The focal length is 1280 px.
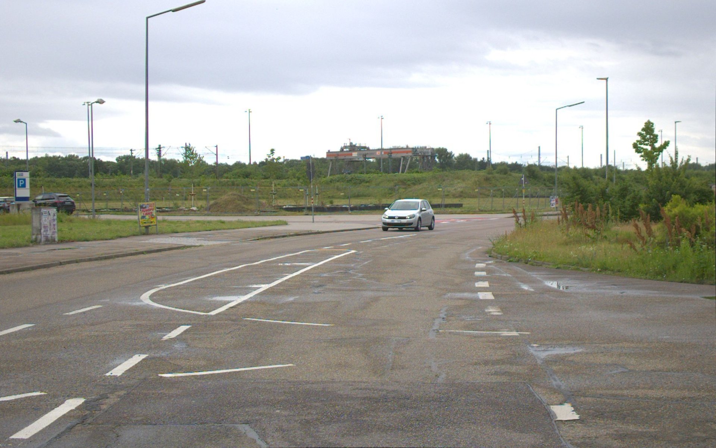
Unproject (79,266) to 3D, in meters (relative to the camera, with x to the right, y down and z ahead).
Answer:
(-6.00, 1.01, 27.76)

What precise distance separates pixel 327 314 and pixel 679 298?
645cm

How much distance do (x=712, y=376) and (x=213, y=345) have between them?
5242 mm

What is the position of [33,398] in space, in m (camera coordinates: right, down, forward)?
(-2.53, 1.40, 10.03)

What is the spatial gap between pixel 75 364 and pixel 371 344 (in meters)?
3.41

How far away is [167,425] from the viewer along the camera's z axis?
8926 millimetres

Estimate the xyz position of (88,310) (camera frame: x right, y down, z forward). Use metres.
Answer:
(-3.78, 1.28, 18.05)

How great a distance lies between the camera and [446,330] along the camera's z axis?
626 inches

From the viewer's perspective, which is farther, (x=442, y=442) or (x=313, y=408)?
(x=313, y=408)

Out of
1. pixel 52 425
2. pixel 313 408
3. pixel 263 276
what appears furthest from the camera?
pixel 263 276

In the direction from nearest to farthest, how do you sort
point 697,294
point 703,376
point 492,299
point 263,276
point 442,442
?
point 442,442 → point 703,376 → point 492,299 → point 697,294 → point 263,276

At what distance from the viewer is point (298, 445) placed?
8.12 m

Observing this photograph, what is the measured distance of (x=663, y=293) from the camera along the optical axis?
873 inches

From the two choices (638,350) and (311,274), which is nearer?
(638,350)

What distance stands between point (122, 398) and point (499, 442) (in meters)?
3.41

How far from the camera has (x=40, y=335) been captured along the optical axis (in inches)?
582

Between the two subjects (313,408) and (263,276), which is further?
(263,276)

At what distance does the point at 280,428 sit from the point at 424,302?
11.4 m

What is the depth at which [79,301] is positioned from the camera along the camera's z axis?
19.6m

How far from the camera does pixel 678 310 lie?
724 inches

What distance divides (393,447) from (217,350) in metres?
5.54

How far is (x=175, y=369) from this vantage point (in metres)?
11.8

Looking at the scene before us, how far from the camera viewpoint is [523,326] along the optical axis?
1620 cm
